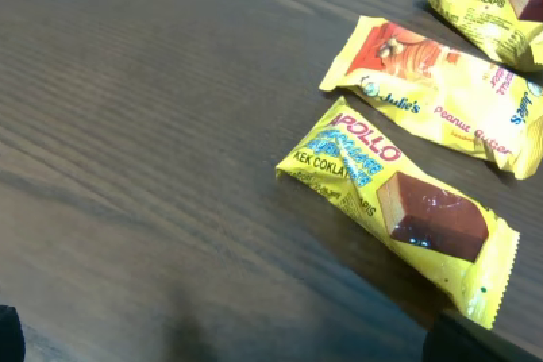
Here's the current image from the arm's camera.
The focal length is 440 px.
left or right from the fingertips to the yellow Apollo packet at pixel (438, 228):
right
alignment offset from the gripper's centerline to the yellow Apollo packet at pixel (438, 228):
3.6 in right and 1.1 in down
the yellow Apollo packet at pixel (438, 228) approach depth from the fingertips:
3.3 in
